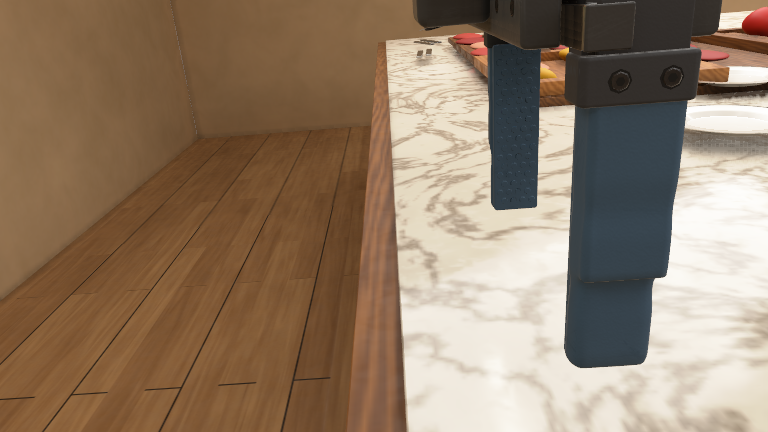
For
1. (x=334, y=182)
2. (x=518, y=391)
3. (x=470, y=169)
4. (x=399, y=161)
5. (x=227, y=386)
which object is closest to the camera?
(x=518, y=391)

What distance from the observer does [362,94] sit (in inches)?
214.36

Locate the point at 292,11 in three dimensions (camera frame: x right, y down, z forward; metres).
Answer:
(-0.824, -1.843, 5.169)

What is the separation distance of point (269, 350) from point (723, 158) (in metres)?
1.660

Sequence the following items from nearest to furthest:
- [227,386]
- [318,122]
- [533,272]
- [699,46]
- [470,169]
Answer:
[533,272]
[470,169]
[227,386]
[699,46]
[318,122]

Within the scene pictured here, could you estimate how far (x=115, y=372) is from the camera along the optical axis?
82.77 inches

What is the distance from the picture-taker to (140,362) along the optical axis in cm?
214.9

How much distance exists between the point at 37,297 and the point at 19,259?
28.9 centimetres

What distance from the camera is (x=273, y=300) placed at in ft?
8.231

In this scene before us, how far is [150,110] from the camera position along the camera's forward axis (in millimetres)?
4547

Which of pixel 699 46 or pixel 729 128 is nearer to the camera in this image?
pixel 729 128

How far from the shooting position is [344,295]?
2.501 m

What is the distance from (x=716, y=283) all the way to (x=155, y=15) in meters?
5.055

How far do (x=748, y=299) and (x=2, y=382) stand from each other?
2387 millimetres

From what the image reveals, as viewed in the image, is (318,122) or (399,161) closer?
(399,161)

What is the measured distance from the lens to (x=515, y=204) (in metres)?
0.268

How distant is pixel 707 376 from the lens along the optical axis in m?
0.477

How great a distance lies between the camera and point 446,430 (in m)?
0.443

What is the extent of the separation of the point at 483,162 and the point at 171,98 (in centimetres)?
451.3

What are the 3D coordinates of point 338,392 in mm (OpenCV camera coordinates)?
(-151, 584, 1900)

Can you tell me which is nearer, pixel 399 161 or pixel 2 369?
pixel 399 161

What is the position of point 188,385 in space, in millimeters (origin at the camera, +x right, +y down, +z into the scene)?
(-681, 590, 1997)

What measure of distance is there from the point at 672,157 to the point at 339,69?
5423 millimetres
